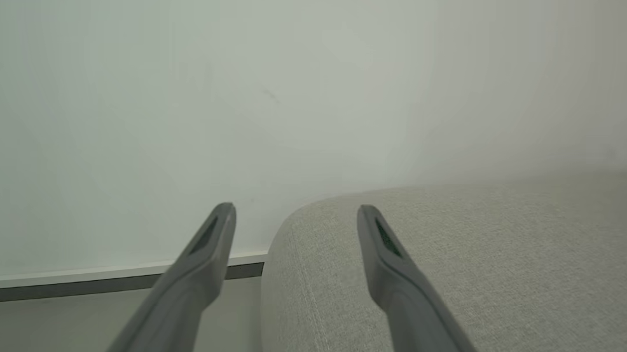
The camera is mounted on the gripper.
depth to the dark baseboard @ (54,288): 25.1 inches
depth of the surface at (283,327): 11.2 inches
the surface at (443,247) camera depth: 11.6 inches
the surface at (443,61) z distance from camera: 24.3 inches
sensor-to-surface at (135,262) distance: 26.1 inches
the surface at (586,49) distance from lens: 26.1 inches
